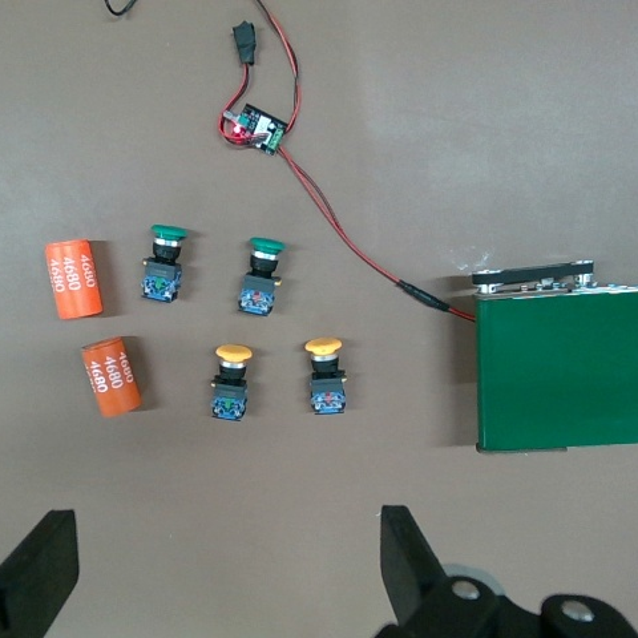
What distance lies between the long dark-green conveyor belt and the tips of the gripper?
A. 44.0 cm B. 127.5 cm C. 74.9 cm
A
